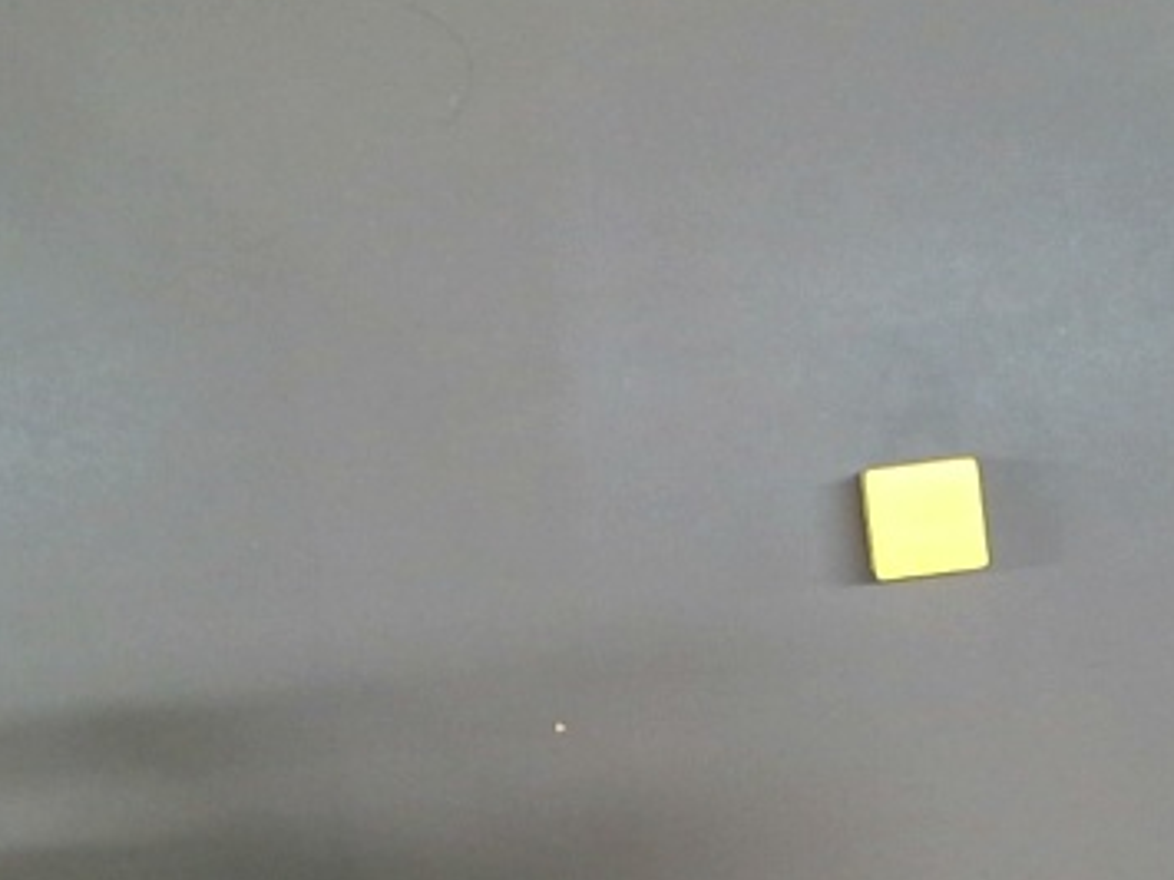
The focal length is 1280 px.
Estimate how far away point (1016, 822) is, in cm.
62.1
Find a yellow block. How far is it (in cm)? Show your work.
Location: (921, 507)
Edges: (866, 526), (984, 511)
Apparent size = sqrt((984 - 866)^2 + (526 - 511)^2) = 119 px
Physical size: about 5.3 cm
Depth = focal length * physical size / apparent size = 1280 * 5.3 / 119 = 57.0 cm
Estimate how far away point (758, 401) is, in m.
0.605
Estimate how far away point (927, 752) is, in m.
0.619
